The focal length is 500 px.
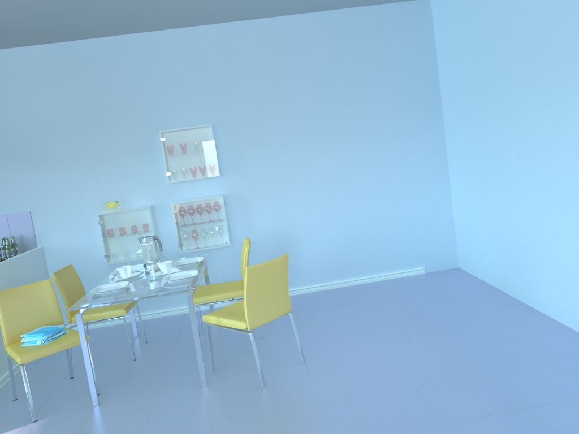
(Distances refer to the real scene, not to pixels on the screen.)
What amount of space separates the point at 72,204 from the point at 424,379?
10.8 feet

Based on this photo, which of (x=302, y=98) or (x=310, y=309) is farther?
(x=302, y=98)

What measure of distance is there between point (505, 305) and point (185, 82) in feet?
10.4

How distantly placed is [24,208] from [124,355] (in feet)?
5.53

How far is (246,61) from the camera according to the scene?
442 cm

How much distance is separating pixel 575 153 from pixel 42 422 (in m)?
3.29

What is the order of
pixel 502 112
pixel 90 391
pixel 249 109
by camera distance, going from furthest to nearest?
pixel 249 109 → pixel 502 112 → pixel 90 391

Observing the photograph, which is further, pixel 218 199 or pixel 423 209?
pixel 423 209

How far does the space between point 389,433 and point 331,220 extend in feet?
8.56

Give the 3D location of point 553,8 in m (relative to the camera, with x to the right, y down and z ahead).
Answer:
(1.46, -1.16, 2.77)

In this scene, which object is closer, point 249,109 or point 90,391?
point 90,391

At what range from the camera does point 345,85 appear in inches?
178

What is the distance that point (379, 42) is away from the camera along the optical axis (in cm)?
452

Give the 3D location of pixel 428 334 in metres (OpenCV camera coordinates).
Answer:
(0.90, 0.77, 3.26)

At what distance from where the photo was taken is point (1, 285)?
3585mm

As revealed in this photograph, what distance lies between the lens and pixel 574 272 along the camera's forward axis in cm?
292

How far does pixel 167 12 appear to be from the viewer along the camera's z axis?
3.87m

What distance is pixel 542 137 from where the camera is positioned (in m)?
3.05

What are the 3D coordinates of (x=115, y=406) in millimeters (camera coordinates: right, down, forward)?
(-992, 1082, 2860)

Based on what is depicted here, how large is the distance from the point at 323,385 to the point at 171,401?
2.84 feet

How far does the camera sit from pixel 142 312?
4554 mm

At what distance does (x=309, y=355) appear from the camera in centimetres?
319

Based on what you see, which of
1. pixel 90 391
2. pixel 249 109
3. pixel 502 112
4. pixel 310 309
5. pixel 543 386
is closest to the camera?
pixel 543 386
